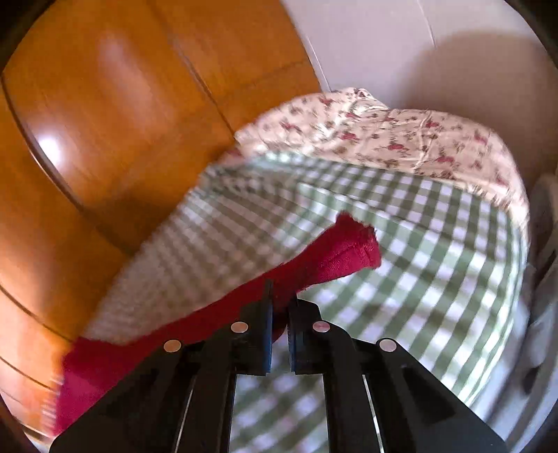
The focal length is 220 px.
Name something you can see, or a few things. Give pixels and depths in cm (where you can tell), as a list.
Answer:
- white wall [384,45]
- floral sheet [401,139]: 31.8 cm
- bedspread [435,278]: 16.0 cm

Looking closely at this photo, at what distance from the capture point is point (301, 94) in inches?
23.88

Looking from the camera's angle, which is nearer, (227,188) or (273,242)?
(273,242)

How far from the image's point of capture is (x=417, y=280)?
170mm

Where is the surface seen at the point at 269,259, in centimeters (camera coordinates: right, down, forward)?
(-1.4, 3.4, 28.1)

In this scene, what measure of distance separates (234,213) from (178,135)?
0.27 m

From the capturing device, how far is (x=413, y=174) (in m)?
0.26

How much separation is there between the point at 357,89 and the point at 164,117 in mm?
499

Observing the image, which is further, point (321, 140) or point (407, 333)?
point (321, 140)

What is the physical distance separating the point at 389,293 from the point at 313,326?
0.13 m

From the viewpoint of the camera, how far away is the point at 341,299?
19.8 centimetres

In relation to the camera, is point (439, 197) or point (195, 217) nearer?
point (439, 197)

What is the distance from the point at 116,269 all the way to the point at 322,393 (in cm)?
54.5

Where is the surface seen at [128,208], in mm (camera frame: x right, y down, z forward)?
(-360, -58, 422)

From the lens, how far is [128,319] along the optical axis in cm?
31.5

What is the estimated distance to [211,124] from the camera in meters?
0.48

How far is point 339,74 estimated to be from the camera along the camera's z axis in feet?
1.80

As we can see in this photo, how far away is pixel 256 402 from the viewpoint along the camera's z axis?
161 millimetres
